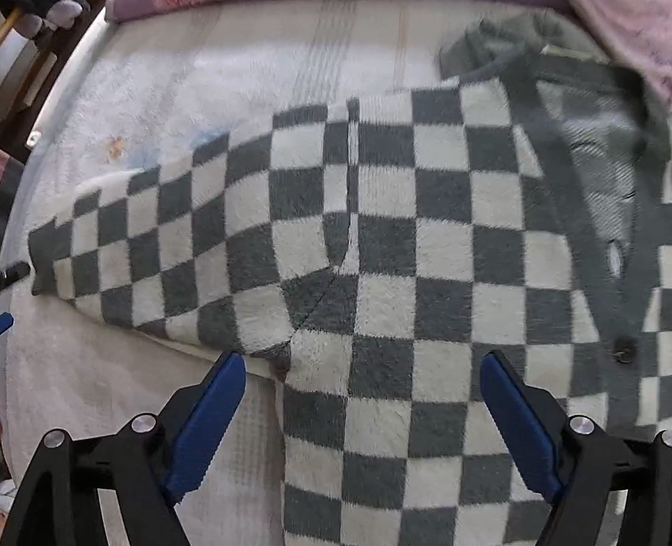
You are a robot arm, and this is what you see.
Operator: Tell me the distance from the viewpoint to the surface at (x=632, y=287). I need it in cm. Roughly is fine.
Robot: 24cm
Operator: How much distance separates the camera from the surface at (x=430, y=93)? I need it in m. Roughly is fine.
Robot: 0.31m
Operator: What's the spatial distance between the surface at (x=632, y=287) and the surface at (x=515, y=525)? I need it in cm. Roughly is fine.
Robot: 25cm
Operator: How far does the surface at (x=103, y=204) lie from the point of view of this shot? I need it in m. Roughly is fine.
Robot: 0.34m
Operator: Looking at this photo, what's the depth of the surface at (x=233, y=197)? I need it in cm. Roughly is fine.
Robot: 29cm
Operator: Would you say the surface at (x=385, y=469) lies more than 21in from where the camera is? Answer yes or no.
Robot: no
